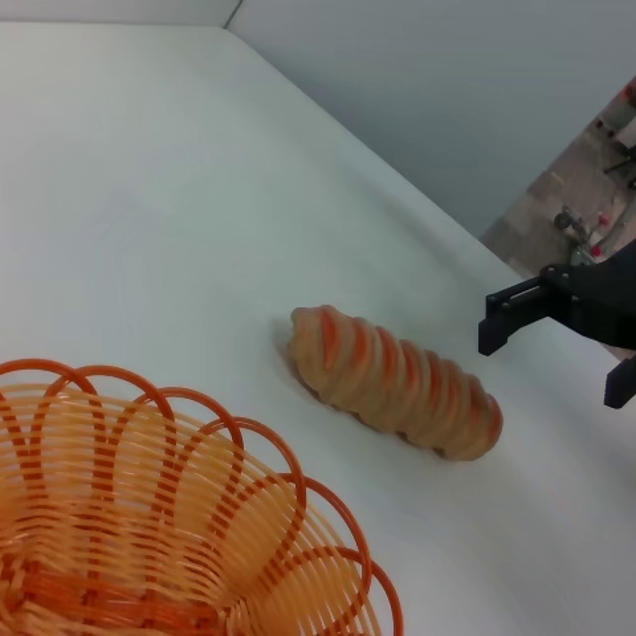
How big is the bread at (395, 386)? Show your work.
True span ~ 12.9 cm
Edges: (292, 336), (498, 437)
Span in the image = sqrt((498 - 292)**2 + (437 - 336)**2) = 229 px
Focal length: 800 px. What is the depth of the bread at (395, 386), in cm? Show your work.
Depth = focal length * true span / span in the image = 800 * 12.9 / 229 = 45.1 cm
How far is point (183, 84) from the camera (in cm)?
65.8
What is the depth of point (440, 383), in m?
0.428
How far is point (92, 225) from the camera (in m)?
0.431
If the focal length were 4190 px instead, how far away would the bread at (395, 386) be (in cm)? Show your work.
Depth = focal length * true span / span in the image = 4190 * 12.9 / 229 = 236.0 cm
